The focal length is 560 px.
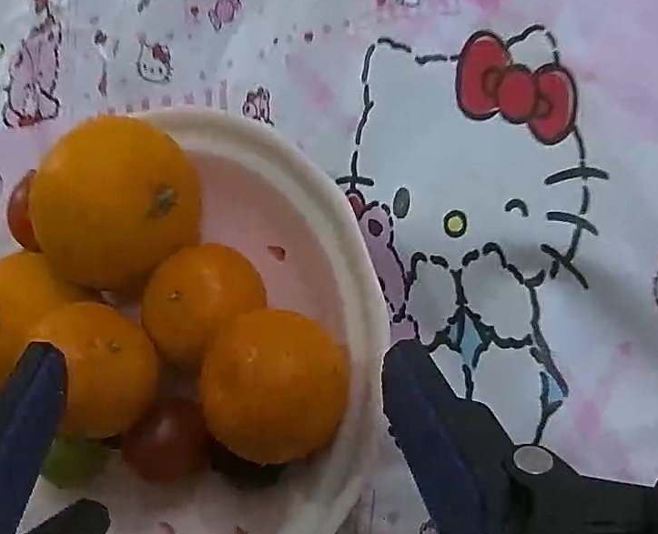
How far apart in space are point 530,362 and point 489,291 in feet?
0.077

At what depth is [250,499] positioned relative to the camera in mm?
175

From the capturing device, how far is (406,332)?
0.560 feet

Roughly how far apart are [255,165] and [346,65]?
0.048 meters

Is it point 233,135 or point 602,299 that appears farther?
point 233,135

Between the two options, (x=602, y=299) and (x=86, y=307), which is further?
(x=86, y=307)

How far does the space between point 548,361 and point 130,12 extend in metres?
0.221

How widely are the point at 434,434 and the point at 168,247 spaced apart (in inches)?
4.65

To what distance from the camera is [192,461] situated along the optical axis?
17.3 centimetres

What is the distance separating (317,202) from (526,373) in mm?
81

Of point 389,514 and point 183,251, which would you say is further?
point 183,251

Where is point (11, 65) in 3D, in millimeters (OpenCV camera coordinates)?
(-170, -108, 255)

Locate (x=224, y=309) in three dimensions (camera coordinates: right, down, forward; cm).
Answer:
(-3.2, 1.4, 17.4)

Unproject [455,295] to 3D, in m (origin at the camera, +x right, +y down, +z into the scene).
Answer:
(0.037, 0.009, 0.161)

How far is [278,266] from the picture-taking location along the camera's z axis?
0.190 meters

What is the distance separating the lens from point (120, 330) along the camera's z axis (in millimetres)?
163

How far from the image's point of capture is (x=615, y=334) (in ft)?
0.464

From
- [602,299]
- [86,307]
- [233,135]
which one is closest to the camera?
[602,299]

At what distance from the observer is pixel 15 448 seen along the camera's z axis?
80 mm

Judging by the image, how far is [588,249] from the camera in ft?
0.474

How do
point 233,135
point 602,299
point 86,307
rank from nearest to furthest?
point 602,299
point 86,307
point 233,135

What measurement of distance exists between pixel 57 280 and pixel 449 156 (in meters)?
0.141

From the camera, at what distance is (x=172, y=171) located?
18.0cm
